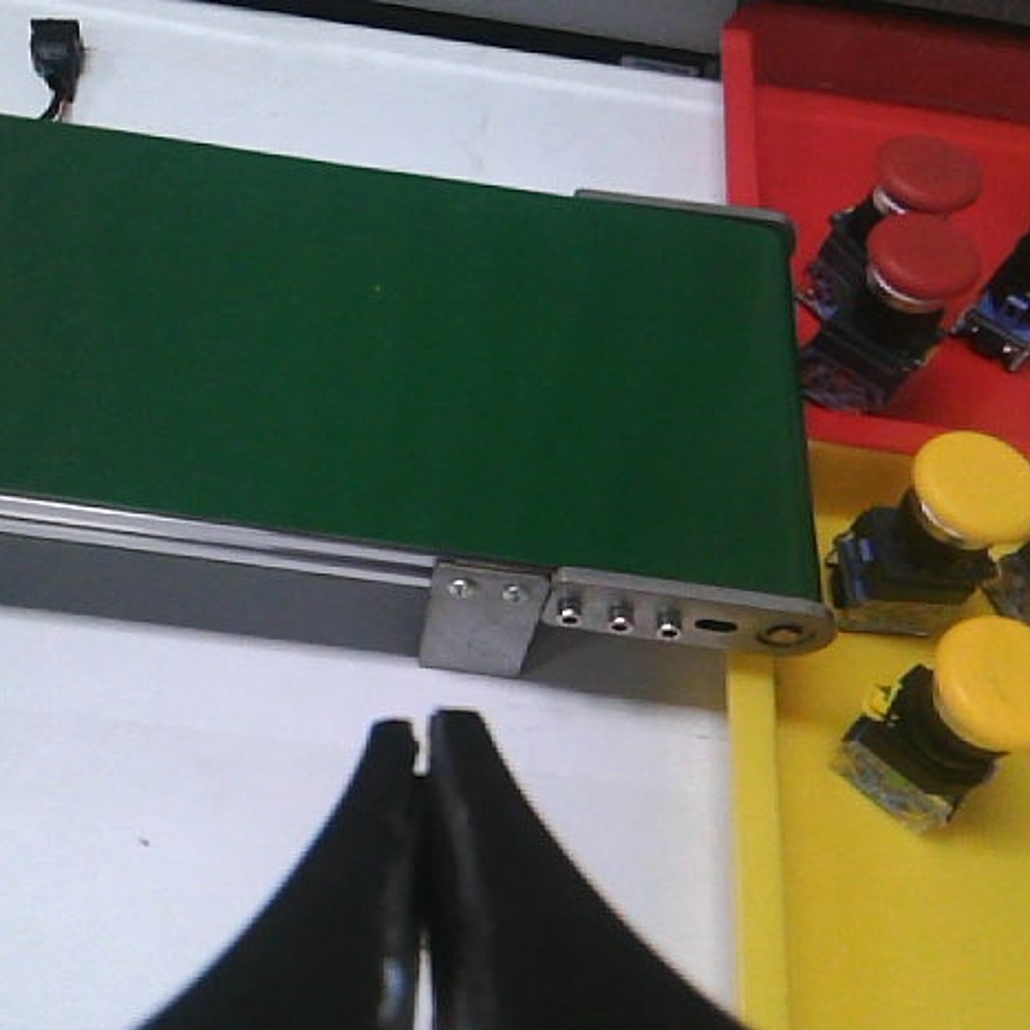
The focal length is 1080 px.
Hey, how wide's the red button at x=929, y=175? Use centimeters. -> roughly 4 cm
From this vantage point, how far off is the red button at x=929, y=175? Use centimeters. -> roughly 39 cm
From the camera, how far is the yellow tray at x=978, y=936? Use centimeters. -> roughly 32 cm
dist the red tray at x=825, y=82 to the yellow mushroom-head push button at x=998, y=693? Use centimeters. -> roughly 35 cm
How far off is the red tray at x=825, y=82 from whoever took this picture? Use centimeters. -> roughly 53 cm
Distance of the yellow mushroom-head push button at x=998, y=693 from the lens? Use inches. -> roughly 11 in
